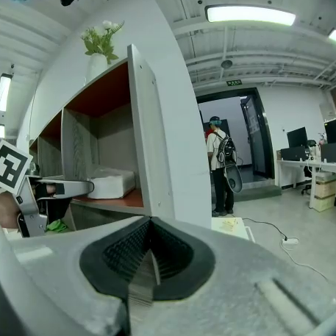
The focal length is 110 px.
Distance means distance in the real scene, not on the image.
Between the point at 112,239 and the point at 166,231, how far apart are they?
4.2cm

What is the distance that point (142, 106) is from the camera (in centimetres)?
16.4

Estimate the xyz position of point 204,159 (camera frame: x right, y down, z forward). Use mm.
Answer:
(86, -20, 257)

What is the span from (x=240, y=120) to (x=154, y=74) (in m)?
3.900

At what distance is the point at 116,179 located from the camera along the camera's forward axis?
215mm

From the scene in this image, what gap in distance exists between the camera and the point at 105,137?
0.329 meters

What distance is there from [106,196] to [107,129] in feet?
0.764

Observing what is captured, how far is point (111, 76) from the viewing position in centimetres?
17.0

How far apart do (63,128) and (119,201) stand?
0.264m

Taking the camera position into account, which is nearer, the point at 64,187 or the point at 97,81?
the point at 64,187

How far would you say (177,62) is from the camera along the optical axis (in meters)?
0.246

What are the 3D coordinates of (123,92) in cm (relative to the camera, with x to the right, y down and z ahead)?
(-10.9, -19.6, 23.7)

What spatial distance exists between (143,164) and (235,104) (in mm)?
4204

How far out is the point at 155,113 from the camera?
0.723 feet

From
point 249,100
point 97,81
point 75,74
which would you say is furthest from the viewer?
point 249,100

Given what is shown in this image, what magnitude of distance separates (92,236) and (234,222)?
2.853ft

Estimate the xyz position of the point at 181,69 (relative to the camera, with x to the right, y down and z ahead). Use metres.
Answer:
(0.046, -0.269, 0.245)

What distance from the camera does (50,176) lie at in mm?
357

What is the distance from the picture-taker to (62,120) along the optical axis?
0.216 metres

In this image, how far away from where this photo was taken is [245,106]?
2.893m

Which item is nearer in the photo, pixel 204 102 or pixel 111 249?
pixel 111 249

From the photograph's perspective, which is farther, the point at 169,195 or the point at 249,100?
the point at 249,100

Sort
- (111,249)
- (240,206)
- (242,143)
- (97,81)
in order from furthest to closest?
(242,143), (240,206), (97,81), (111,249)
